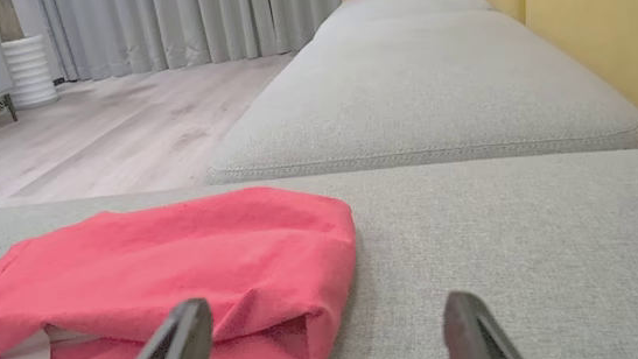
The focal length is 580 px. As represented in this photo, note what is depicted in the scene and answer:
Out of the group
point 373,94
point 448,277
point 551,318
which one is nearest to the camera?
point 551,318

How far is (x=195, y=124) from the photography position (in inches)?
94.29

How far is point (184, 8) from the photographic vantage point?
3822mm

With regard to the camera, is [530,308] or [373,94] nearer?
[530,308]

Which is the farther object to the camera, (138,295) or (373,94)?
(373,94)

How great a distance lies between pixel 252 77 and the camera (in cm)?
318.5

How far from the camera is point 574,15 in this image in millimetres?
1090

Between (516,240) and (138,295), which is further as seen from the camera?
(516,240)

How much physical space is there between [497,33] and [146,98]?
2329mm

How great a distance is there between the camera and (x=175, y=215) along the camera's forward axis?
336mm

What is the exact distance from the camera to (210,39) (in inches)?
152.25

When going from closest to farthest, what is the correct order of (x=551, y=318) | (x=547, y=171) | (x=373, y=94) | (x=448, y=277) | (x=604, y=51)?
(x=551, y=318)
(x=448, y=277)
(x=547, y=171)
(x=373, y=94)
(x=604, y=51)

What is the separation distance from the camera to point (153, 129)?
7.942ft

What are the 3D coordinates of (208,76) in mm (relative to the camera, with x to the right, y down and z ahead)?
(-642, -587, 3464)

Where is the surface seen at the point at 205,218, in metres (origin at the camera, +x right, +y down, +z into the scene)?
(-0.065, 0.023, 0.330)

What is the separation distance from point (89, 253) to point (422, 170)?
273 mm

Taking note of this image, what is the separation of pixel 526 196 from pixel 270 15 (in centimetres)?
357.5

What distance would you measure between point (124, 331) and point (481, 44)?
0.896 metres

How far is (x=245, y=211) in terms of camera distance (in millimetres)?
328

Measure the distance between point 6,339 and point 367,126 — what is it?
1.675 ft

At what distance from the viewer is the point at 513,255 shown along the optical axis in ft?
1.010

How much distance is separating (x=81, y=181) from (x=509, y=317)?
6.089 feet

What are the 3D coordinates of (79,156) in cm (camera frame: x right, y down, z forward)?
(-89.9, -8.2, 220.0)
